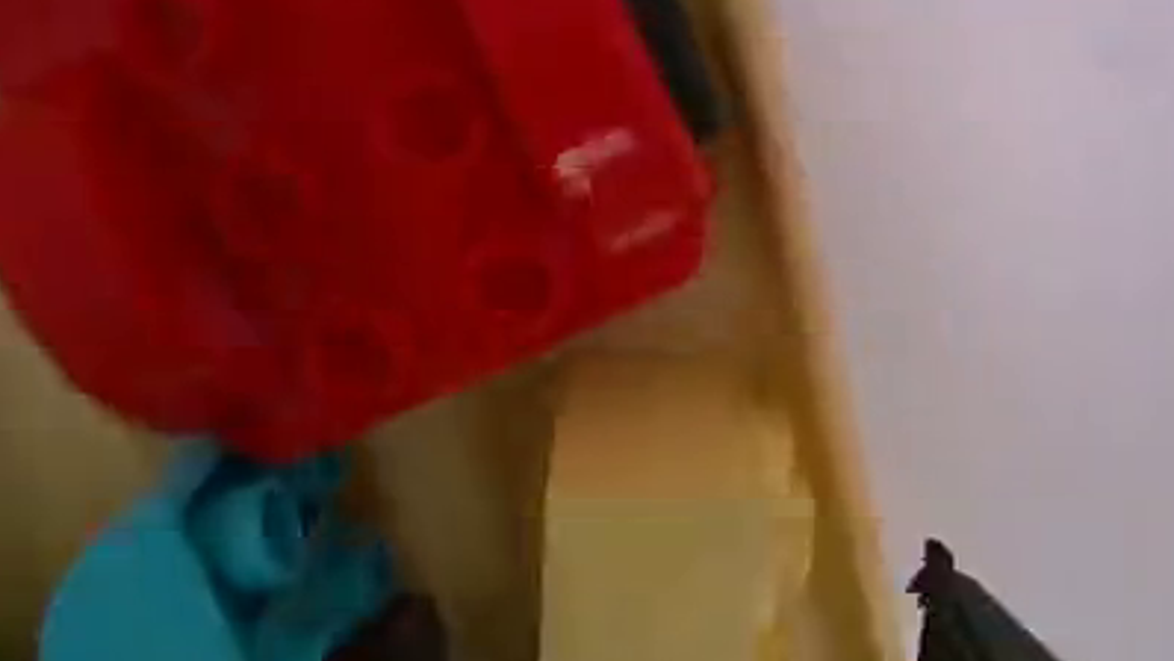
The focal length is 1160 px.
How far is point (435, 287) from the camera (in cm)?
9.8
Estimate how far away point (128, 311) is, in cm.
9.4
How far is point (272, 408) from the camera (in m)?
0.102
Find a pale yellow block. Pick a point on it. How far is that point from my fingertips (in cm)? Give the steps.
Where the fingertips would meet: pixel (683, 644), depth: about 9.5 cm
Pale yellow block: pixel (668, 467), depth: about 10.2 cm
Ahead = object depth - fingertip depth = 10.2 - 9.5 = 0.7 cm
Right of the fingertips: about -0.1 cm
Down from the fingertips: about -1.3 cm
Distance = sqrt(ahead^2 + right^2 + down^2) = sqrt(0.7^2 + (-0.1)^2 + (-1.3)^2) = 1.5 cm
